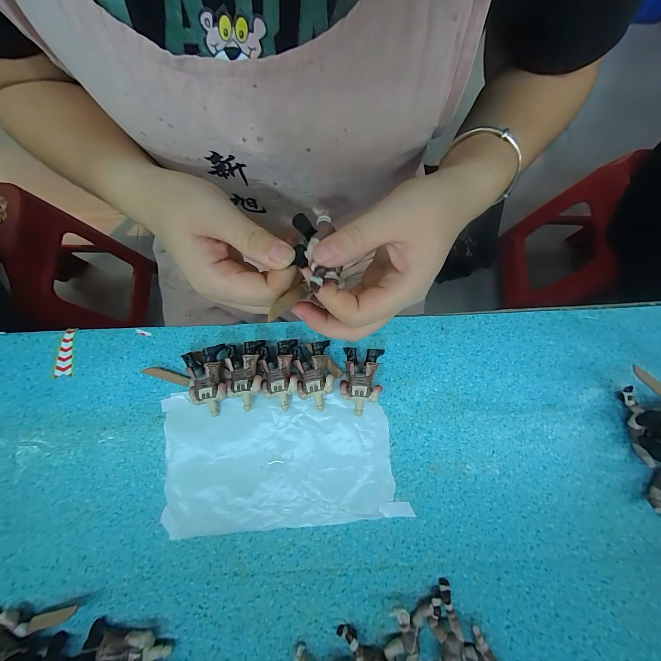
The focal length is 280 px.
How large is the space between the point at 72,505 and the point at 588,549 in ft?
1.412

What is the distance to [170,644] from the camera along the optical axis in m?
0.216

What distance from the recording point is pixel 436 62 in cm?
16.1

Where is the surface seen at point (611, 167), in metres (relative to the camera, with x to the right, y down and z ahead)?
(0.639, -0.372, 0.643)

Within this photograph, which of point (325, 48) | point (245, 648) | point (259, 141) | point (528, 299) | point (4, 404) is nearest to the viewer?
point (325, 48)

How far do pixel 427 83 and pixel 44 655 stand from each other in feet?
1.534

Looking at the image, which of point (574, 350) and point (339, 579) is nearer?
point (339, 579)

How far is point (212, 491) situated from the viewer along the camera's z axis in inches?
9.51

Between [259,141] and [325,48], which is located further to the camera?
[259,141]

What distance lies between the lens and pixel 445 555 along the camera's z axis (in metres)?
0.233

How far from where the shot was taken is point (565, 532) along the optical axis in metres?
0.236

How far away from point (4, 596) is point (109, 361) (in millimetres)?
192

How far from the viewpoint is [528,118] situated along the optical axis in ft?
0.704

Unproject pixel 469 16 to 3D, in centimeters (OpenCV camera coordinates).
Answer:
(7.4, -16.7, 15.1)

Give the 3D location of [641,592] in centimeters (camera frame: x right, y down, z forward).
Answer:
(24.9, 20.9, 22.6)

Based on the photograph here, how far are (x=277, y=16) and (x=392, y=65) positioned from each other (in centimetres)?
6.5

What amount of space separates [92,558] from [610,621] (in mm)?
416

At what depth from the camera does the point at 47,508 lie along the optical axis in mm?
237

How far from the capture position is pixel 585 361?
26.6cm

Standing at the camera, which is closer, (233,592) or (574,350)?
(233,592)

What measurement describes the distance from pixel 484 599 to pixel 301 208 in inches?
14.18

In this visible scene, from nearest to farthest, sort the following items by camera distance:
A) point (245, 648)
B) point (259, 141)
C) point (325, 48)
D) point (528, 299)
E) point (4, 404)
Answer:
point (325, 48), point (259, 141), point (245, 648), point (4, 404), point (528, 299)

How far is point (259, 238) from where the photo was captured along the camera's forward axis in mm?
170
